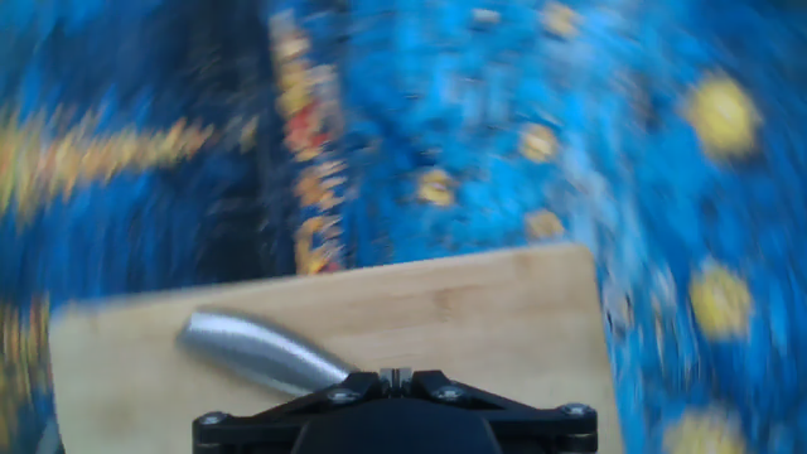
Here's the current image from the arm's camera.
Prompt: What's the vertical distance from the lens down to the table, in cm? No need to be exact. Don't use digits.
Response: thirty-six centimetres

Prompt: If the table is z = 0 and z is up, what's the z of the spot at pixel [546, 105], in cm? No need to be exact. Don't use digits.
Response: zero centimetres

